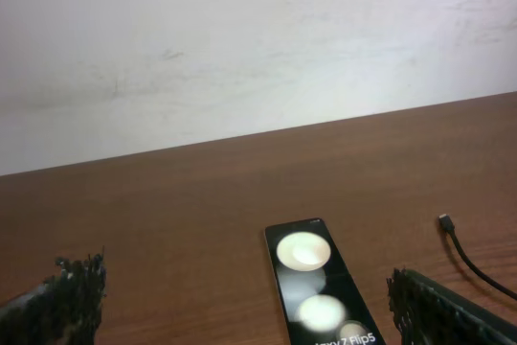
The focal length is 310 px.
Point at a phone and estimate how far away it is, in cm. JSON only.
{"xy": [327, 317], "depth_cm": 26.0}
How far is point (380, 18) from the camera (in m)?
0.56
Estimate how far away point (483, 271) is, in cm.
28.6
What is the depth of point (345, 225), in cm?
36.4
